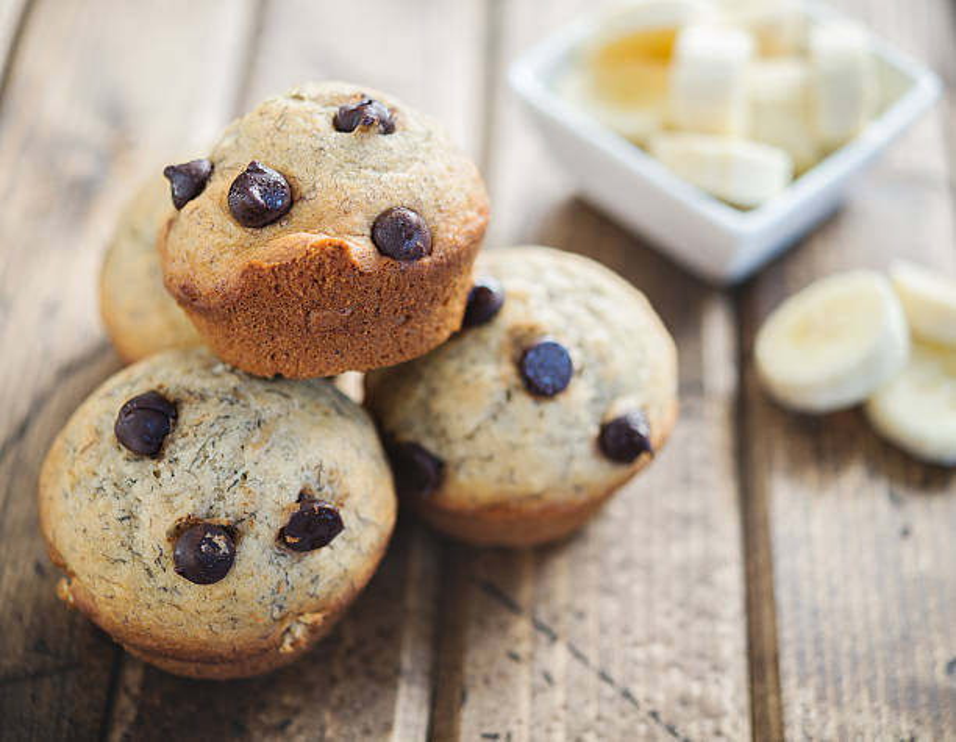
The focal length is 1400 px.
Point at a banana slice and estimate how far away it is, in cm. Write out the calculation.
Position in the image: (833, 342)
Edges: (764, 386), (897, 300)
Size in pixels = sqrt((897 - 764)^2 + (386 - 300)^2) = 158 px
Real size ≈ 3.8 cm
Depth = focal length * real size / size in pixels = 1400 * 3.8 / 158 = 33.7 cm
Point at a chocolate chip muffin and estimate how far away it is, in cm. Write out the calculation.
Position in the image: (214, 511)
Edges: (39, 502), (392, 524)
Size in pixels = sqrt((392 - 39)^2 + (524 - 502)^2) = 354 px
Real size ≈ 6.5 cm
Depth = focal length * real size / size in pixels = 1400 * 6.5 / 354 = 25.7 cm
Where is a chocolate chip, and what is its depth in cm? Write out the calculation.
Position in the image: (311, 525)
Edges: (281, 541), (338, 511)
Size in pixels = sqrt((338 - 281)^2 + (541 - 511)^2) = 64 px
Real size ≈ 1.2 cm
Depth = focal length * real size / size in pixels = 1400 * 1.2 / 64 = 26.2 cm
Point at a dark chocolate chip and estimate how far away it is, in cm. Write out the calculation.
Position in the image: (260, 196)
Edges: (239, 222), (278, 172)
Size in pixels = sqrt((278 - 239)^2 + (222 - 172)^2) = 63 px
Real size ≈ 1.1 cm
Depth = focal length * real size / size in pixels = 1400 * 1.1 / 63 = 24.4 cm
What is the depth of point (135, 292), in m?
0.293
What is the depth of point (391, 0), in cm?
42.8
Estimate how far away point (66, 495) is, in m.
0.262
